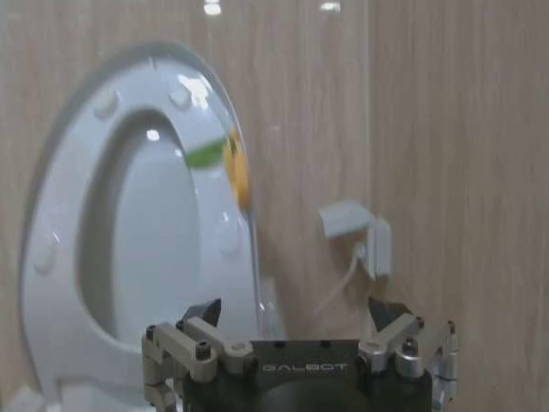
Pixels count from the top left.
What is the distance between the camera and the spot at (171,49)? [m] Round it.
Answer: Approx. 0.56 metres.
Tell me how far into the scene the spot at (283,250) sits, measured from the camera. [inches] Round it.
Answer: Approx. 32 inches.
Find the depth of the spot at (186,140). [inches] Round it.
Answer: Approx. 20 inches.
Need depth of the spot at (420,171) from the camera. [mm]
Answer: Approx. 517 millimetres.
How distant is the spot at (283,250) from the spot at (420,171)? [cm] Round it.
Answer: Approx. 39 centimetres.
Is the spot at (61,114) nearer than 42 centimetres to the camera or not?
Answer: No.
